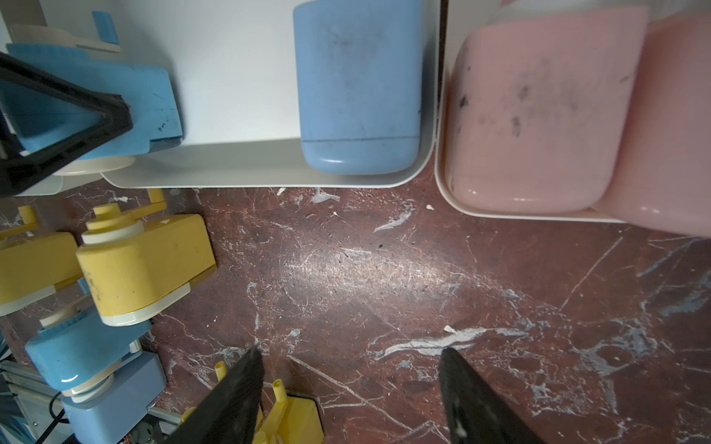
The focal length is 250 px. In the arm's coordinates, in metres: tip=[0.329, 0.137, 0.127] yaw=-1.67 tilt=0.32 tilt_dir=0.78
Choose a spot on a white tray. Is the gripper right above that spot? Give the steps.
White tray: pixel (220, 43)
Where the gripper would land: (387, 247)
Error right in the image ≈ -0.131 m
Error up in the image ≈ 0.144 m
Image right, in the arm's axes = (cos(yaw), sin(yaw)) = (cos(-1.67), sin(-1.67)) = (-0.099, -0.995)
Image up, in the arm's axes = (-sin(yaw), cos(yaw)) = (0.995, -0.099)
Move = error right × image right + error up × image up = -0.131 × (-0.099, -0.995) + 0.144 × (0.995, -0.099) = (0.156, 0.116) m
Goal = tip + move = (0.329, 0.137) + (0.156, 0.116) = (0.485, 0.253) m
Length of the move = √(0.156² + 0.116²) = 0.194 m
Lined up (within 0.02 m)? 0.194 ≥ 0.02, so no
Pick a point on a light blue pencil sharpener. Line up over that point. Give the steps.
Light blue pencil sharpener: pixel (92, 363)
Where the gripper would land: (387, 247)
Error right in the image ≈ -0.293 m
Error up in the image ≈ -0.130 m
Image right, in the arm's axes = (cos(yaw), sin(yaw)) = (cos(-1.67), sin(-1.67)) = (-0.099, -0.995)
Image up, in the arm's axes = (-sin(yaw), cos(yaw)) = (0.995, -0.099)
Move = error right × image right + error up × image up = -0.293 × (-0.099, -0.995) + (-0.130) × (0.995, -0.099) = (-0.100, 0.304) m
Goal = tip + move = (0.329, 0.137) + (-0.100, 0.304) = (0.229, 0.441) m
Length of the move = √((-0.100)² + 0.304²) = 0.320 m
Lined up before moving (within 0.02 m)? 0.320 ≥ 0.02, so no
